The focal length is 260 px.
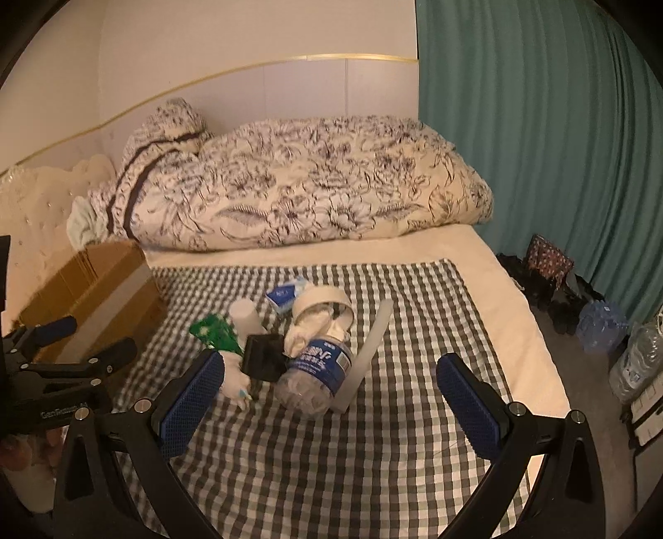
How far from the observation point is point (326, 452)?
0.728ft

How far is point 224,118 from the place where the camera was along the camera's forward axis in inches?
41.07

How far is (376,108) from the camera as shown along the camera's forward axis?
970mm

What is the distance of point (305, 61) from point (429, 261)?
1.08 metres

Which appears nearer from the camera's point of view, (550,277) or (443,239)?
(443,239)

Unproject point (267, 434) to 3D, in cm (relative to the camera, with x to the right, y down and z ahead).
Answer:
(-7.0, 17.2, 23.9)

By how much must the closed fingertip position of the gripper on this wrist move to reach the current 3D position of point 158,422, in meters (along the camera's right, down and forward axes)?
(-0.054, 0.007, -0.074)

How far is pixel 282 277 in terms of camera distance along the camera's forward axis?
0.48 metres

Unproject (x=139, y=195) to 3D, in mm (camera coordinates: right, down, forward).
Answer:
(-507, -219, 511)

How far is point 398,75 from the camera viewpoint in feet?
2.81

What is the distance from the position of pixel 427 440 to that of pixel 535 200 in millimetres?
1621

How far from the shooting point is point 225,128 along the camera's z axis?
1.07 meters

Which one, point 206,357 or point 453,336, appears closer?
point 206,357

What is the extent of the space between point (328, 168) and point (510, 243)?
142.6cm

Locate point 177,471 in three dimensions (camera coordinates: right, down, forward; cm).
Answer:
(-17.3, 21.8, 18.7)

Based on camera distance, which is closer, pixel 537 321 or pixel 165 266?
pixel 165 266

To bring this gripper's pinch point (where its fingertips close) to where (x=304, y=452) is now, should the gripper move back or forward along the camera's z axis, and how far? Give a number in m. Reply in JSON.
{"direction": "forward", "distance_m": 0.093}

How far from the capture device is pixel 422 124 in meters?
0.76

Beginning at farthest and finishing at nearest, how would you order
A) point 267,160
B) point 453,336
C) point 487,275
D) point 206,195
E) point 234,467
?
point 267,160 → point 206,195 → point 487,275 → point 453,336 → point 234,467

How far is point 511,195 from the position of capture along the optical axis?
3.813 feet

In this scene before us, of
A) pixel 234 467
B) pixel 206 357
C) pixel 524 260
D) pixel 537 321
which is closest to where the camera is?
pixel 206 357

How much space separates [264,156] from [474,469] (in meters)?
0.78

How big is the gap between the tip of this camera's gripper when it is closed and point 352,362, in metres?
0.21

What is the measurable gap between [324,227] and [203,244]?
0.29 m

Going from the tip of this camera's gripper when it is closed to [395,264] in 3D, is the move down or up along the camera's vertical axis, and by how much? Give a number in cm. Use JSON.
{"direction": "up", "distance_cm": 6.4}

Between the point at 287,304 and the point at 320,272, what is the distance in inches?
3.93

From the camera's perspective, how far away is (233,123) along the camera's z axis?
3.468 feet
